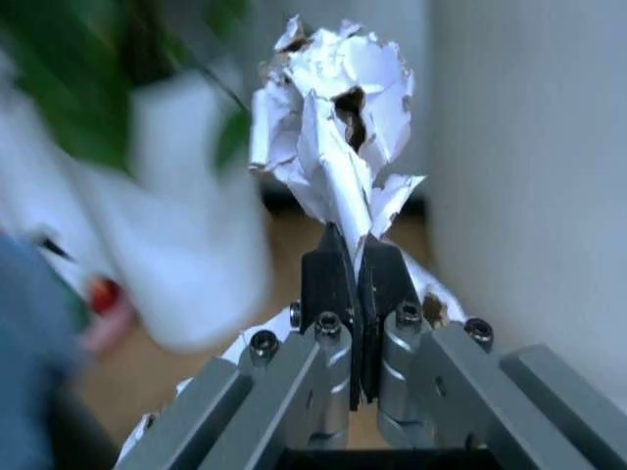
The point at (233, 201) is further than the point at (602, 175) by how much?
41.9 cm
What distance is there between the point at (583, 92) and the point at (233, 201)?
58.0 cm
Which sits closer to the camera, the point at (53, 59) or the point at (583, 92), in this frame?
the point at (583, 92)
is the point at (95, 284) behind the point at (556, 192) depth-wise
Answer yes or no.
yes
Tell me the distance from the viewpoint to the point at (78, 85).
44.0 cm
